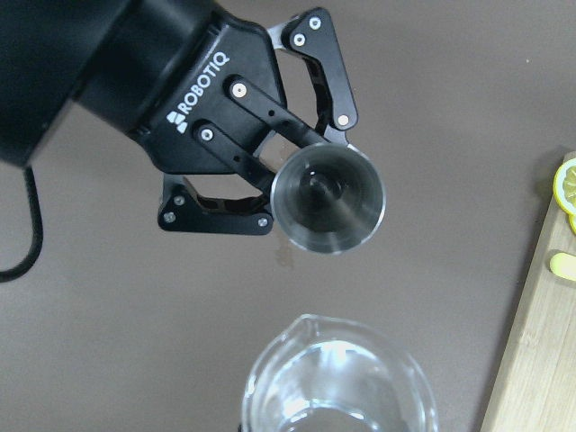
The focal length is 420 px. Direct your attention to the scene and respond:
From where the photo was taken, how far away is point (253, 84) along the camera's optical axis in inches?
7.38

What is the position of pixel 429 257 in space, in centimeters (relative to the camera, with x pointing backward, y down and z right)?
(-40.2, 4.2, 13.6)

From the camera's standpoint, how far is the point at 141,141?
191mm

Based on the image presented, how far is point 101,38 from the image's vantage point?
139 millimetres

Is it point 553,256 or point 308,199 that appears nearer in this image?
point 308,199

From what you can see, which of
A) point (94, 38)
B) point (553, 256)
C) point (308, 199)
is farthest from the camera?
point (553, 256)

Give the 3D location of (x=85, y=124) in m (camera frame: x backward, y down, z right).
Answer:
(-0.401, -0.087, -0.196)

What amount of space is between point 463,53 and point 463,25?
2.9cm

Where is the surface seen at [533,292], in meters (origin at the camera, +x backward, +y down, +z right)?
(-0.386, 0.072, 0.227)

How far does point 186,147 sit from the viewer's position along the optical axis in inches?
7.64

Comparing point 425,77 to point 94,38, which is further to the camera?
point 425,77

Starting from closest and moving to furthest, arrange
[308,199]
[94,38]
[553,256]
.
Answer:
[94,38]
[308,199]
[553,256]

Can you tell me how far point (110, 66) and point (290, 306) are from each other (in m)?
0.283

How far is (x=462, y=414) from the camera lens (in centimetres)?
39.3

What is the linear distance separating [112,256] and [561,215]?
42.4 cm

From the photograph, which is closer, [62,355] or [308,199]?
[308,199]

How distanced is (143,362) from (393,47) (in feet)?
1.275

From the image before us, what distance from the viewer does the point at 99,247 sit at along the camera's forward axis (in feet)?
1.290

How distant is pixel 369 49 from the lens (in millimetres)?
414

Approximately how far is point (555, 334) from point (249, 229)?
331 millimetres

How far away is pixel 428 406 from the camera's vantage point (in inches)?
15.40

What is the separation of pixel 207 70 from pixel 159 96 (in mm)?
24

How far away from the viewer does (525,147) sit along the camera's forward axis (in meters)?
0.411
